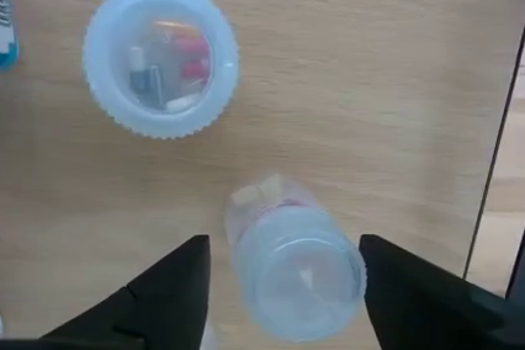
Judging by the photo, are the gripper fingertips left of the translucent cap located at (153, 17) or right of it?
Right.
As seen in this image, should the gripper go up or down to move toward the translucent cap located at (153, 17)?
Up.
